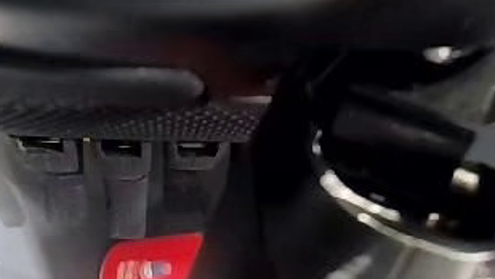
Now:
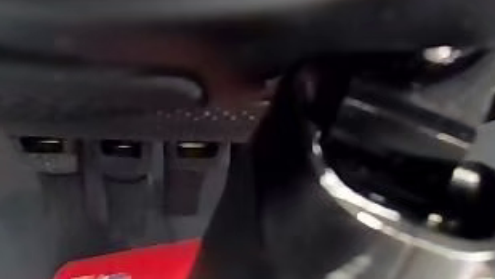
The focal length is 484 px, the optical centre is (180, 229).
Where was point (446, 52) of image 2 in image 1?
on the gripper
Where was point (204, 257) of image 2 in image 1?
on the gripper
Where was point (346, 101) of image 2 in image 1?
on the gripper
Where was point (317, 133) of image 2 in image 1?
on the gripper
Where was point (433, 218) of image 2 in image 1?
on the gripper
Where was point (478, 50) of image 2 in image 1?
on the gripper
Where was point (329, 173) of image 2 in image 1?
on the gripper
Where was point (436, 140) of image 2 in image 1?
on the gripper
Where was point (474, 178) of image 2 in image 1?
on the gripper
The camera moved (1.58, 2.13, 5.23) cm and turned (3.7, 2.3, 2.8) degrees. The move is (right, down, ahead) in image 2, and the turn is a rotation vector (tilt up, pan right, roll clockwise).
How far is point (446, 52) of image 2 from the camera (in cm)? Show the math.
Same point in image 1: it moves with the camera, so can't triangulate
Depth by eye ≈ 5.8 cm
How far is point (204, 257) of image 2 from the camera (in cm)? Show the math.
Same point in image 1: it moves with the camera, so can't triangulate
Depth by eye ≈ 6.9 cm
